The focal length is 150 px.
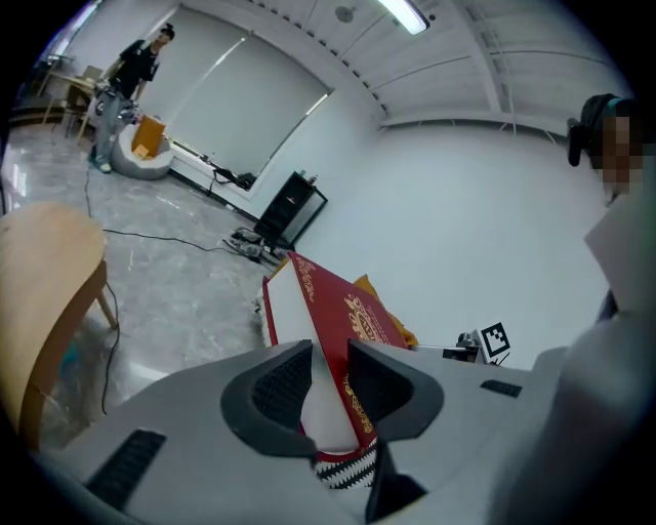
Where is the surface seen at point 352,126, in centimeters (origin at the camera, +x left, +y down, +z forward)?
(-41.3, -224.8, 201.5)

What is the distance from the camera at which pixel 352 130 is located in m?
2.051

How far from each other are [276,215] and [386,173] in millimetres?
1613

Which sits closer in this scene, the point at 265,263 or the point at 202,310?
the point at 202,310

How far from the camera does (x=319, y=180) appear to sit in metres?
2.326

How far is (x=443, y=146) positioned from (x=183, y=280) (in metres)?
2.656

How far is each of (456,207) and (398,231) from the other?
0.513 m

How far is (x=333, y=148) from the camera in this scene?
6.989 ft

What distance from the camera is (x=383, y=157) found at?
186.2 cm

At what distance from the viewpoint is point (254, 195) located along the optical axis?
2.168m

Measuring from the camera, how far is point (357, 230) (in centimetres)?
163.4

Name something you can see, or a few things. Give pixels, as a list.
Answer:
- person (134,67)
- book (329,337)

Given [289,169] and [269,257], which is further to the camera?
[289,169]

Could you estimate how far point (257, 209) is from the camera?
2.298 metres

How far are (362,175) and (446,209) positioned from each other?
1394 mm

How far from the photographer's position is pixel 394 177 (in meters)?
1.556

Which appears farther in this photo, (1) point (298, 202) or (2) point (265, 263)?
(1) point (298, 202)

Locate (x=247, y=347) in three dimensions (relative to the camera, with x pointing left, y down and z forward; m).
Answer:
(0.488, 0.509, 0.833)
